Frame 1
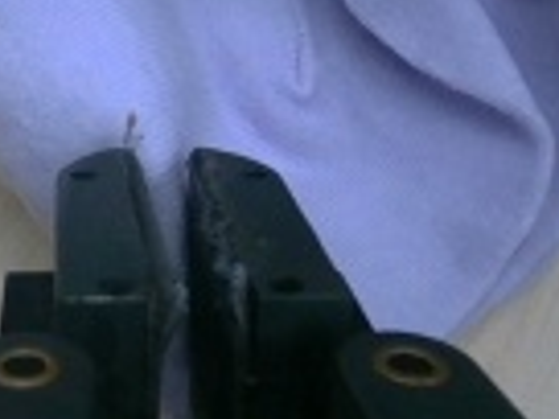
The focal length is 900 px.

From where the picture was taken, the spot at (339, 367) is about 70 millimetres away.
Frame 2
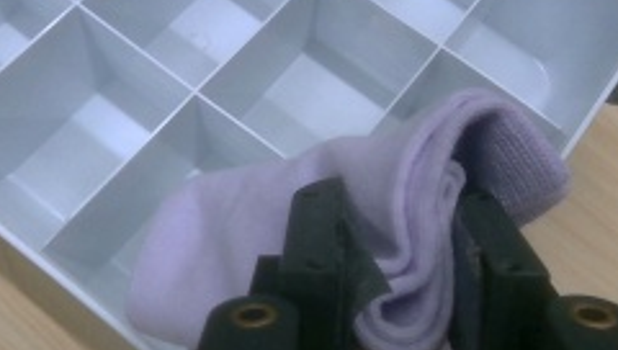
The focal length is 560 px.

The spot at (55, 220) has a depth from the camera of 249 millimetres.
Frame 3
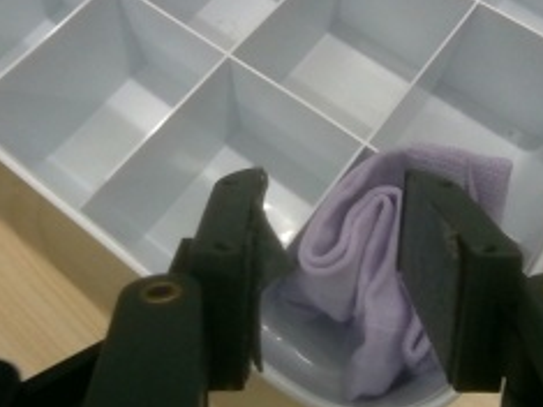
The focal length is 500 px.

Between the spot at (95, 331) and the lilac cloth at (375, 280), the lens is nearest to the lilac cloth at (375, 280).
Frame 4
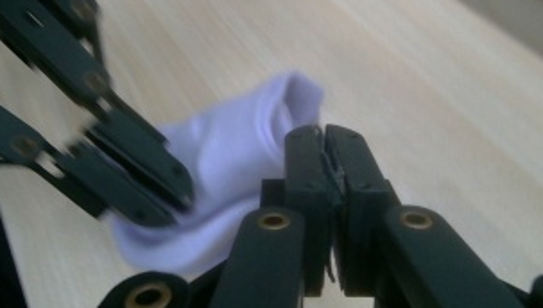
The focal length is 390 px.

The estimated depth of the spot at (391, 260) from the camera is 63 millimetres.
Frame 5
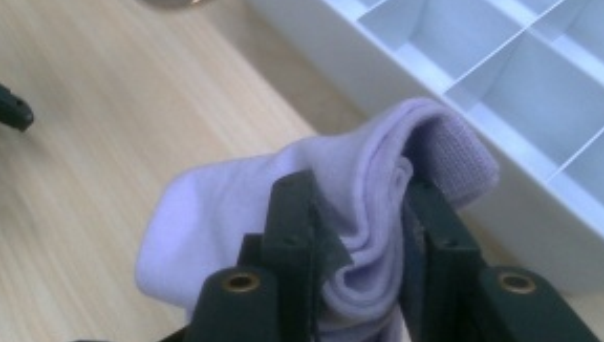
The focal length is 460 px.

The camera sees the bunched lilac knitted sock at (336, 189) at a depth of 88 millimetres.
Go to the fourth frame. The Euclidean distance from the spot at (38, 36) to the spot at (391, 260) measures 110 millimetres.
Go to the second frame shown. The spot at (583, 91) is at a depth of 236 millimetres.
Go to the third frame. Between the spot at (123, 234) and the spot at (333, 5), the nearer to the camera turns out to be the spot at (123, 234).
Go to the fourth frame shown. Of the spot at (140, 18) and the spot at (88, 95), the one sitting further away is the spot at (140, 18).
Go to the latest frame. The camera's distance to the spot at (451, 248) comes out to 70 millimetres.
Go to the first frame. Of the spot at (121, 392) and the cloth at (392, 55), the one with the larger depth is the cloth at (392, 55).
